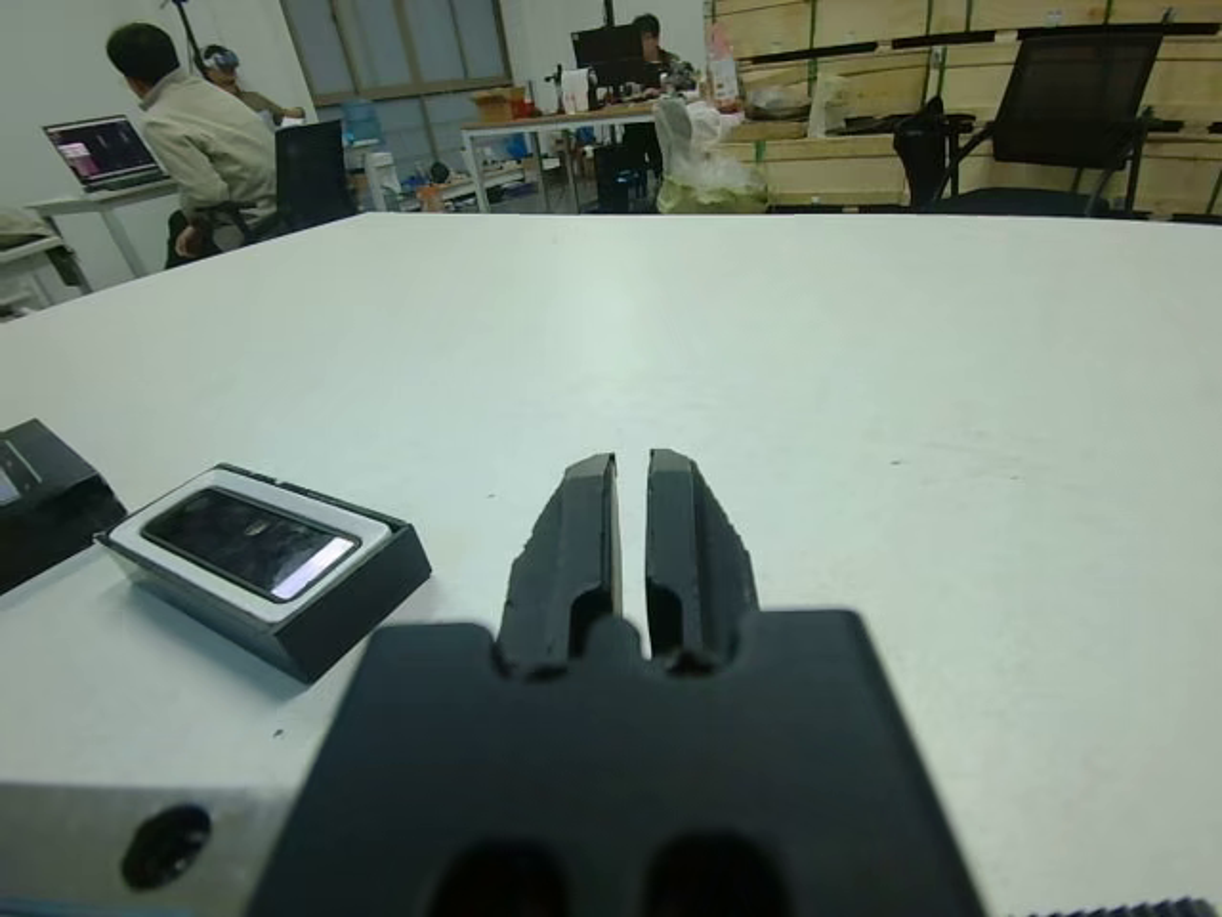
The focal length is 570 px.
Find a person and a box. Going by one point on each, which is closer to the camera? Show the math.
Person: at (193, 134), depth ≈ 179.3 cm
Box: at (270, 554), depth ≈ 17.6 cm
Comparison: 17.6 < 179.3
Answer: box
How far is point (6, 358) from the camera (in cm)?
47.0
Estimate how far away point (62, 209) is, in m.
1.984
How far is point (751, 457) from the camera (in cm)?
22.9
